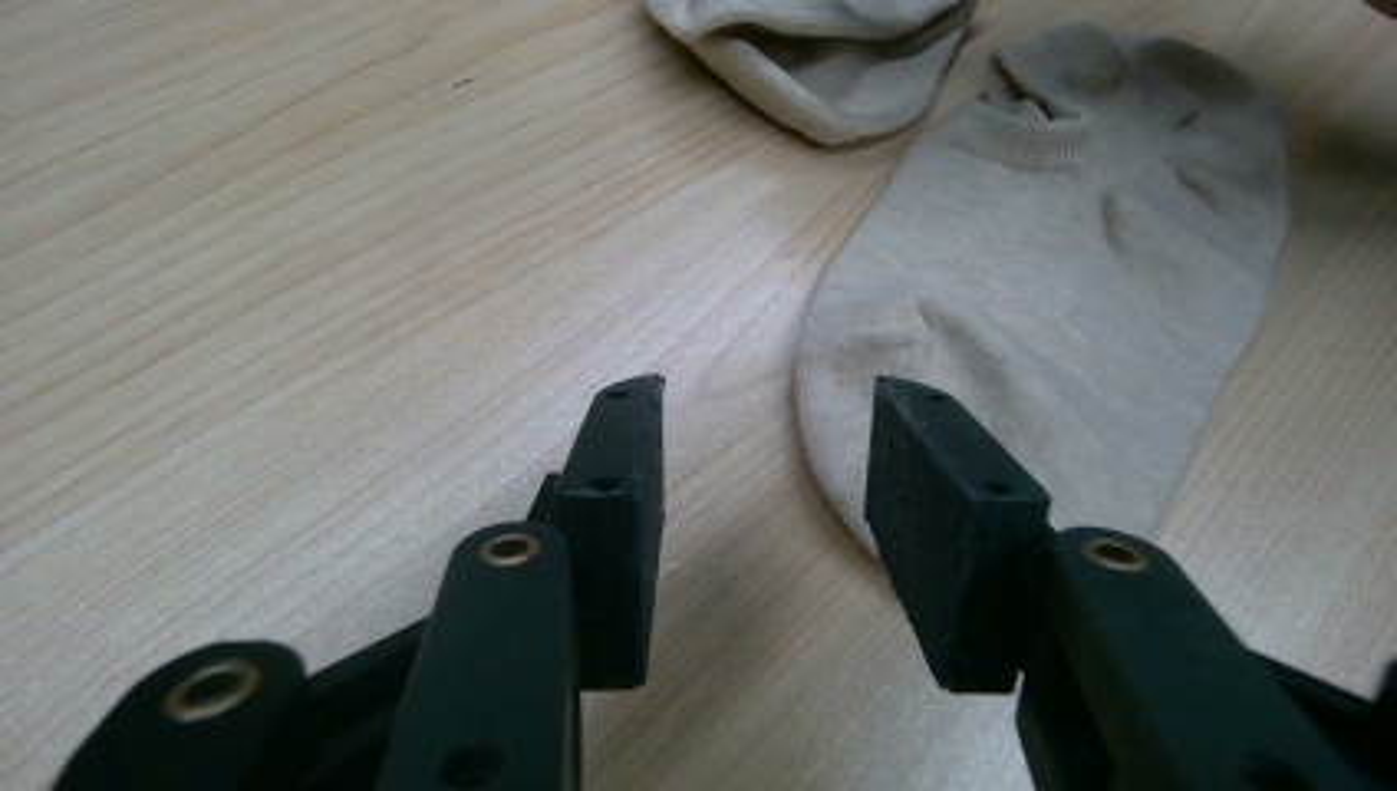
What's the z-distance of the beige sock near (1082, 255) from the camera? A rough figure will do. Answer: It's 7 inches away.
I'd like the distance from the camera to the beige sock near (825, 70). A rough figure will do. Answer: Looks like 7 inches.
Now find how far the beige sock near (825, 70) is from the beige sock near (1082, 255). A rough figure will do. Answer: Straight line: 3 inches.
